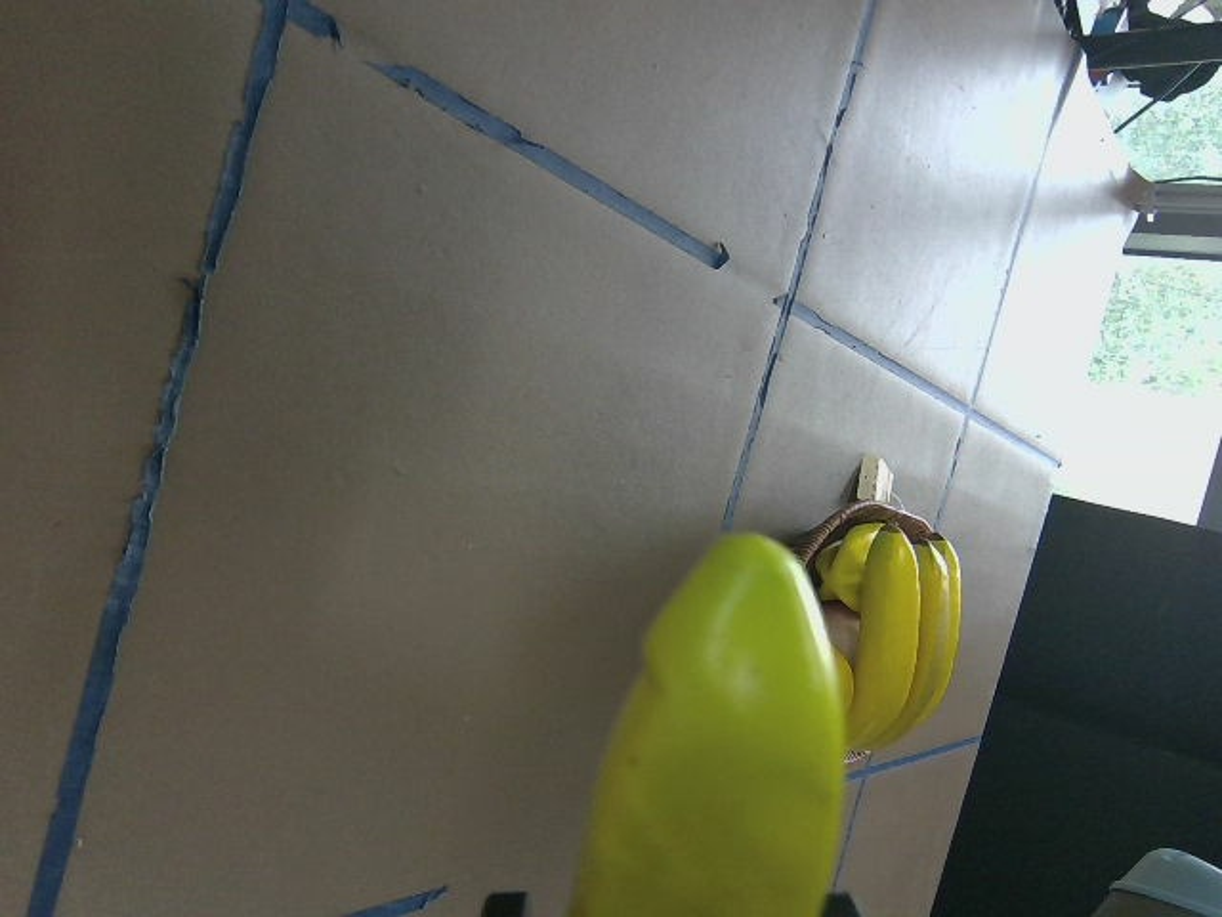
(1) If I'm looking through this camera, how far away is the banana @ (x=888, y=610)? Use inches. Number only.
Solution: 25.4
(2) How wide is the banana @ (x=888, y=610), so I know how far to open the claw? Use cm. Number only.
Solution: 4.1
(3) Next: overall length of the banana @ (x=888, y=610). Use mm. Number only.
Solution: 160
